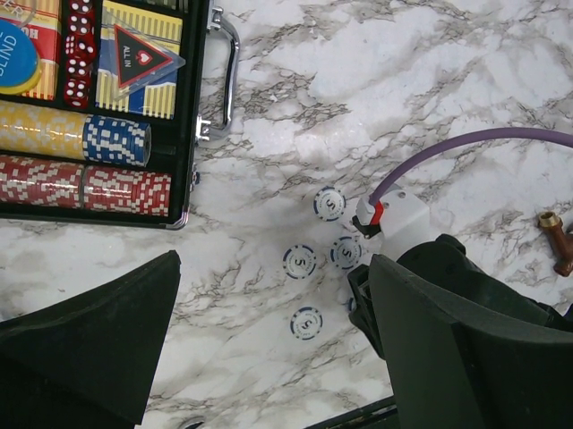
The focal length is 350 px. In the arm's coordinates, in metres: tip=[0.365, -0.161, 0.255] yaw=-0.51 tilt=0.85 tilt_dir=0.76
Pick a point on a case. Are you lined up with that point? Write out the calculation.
Case: at (177, 134)
Going straight down, the gripper lands at: (212, 221)
Offset right in the image ≈ -0.034 m
Offset up in the image ≈ 0.084 m
Image right, in the arm's axes = (cos(yaw), sin(yaw)) = (cos(-0.51), sin(-0.51)) = (0.873, -0.488)
Image up, in the arm's axes = (-sin(yaw), cos(yaw)) = (0.488, 0.873)
Move = offset right × image right + offset up × image up = -0.034 × (0.873, -0.488) + 0.084 × (0.488, 0.873) = (0.011, 0.090) m
Target = tip + move = (0.365, -0.161) + (0.011, 0.090) = (0.376, -0.071) m
Length of the move = √(0.011² + 0.090²) = 0.091 m
Lined up (within 0.02 m)? 0.091 ≥ 0.02, so no
